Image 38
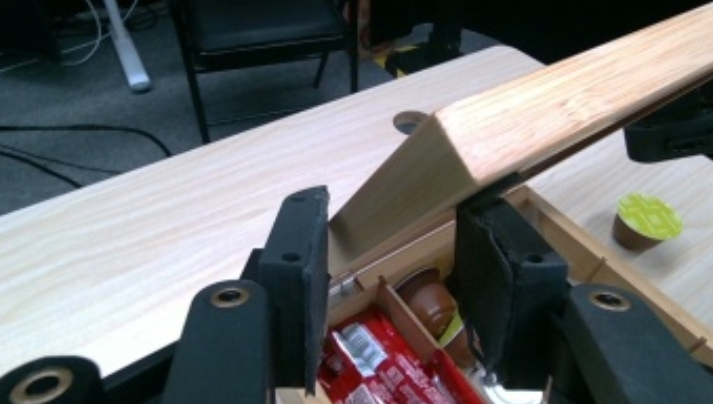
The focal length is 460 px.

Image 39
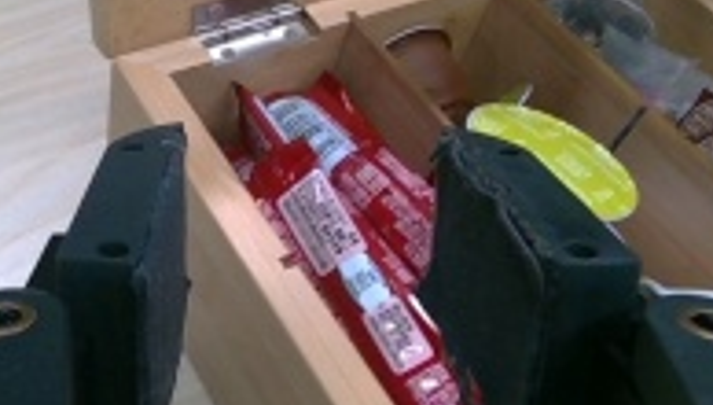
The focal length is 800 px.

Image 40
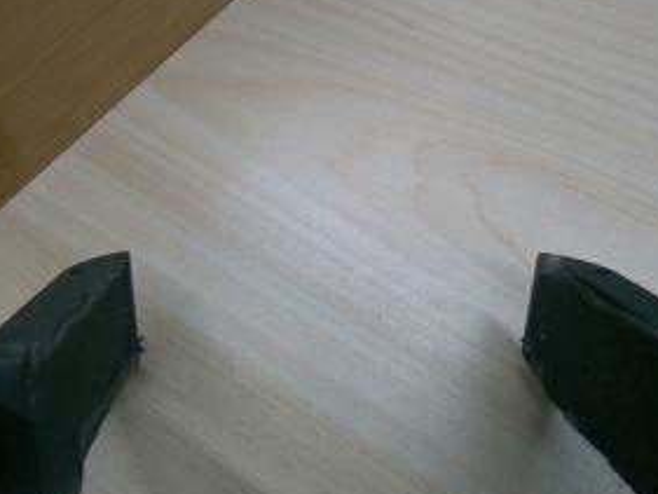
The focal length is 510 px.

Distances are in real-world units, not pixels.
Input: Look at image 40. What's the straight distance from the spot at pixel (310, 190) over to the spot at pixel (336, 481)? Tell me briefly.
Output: About 6.4 centimetres.
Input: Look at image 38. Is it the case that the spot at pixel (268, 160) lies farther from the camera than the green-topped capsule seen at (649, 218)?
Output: yep
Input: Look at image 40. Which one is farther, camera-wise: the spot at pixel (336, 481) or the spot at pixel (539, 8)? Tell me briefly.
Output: The spot at pixel (539, 8).
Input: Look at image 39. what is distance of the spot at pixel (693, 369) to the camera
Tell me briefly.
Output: Around 6.9 centimetres.
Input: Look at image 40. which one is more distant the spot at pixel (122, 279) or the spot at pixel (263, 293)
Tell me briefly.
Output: The spot at pixel (263, 293) is further.
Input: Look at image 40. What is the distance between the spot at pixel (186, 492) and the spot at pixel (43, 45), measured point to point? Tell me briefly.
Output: Close to 9.5 centimetres.
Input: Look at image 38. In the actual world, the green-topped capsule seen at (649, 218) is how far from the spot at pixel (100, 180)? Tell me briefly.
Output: About 134.2 centimetres apart.
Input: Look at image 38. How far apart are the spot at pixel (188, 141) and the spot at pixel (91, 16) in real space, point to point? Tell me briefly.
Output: Around 87.4 centimetres.
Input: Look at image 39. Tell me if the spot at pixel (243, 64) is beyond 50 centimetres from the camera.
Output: nope
